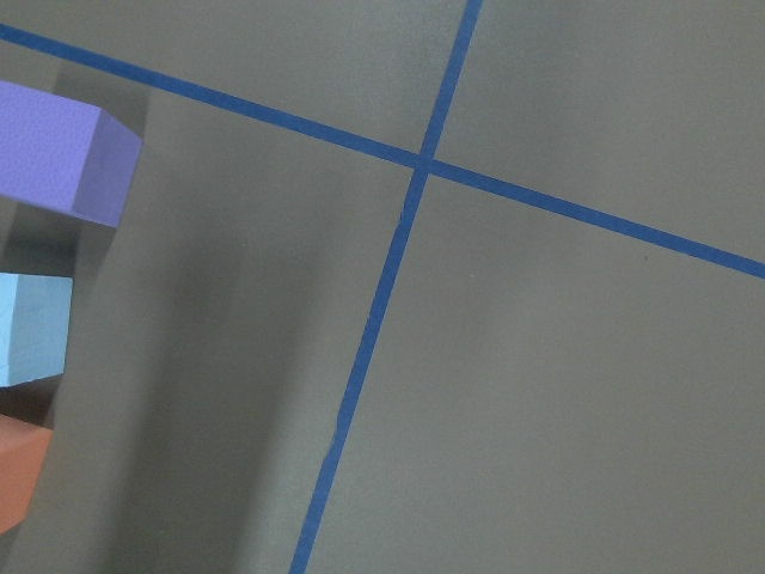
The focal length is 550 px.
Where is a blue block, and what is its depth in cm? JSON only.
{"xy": [36, 301], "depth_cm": 31.7}
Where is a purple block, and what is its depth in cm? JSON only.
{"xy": [67, 156], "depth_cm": 30.3}
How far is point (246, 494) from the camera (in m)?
0.36
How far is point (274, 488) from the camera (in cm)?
36.1
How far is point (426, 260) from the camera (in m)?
0.37
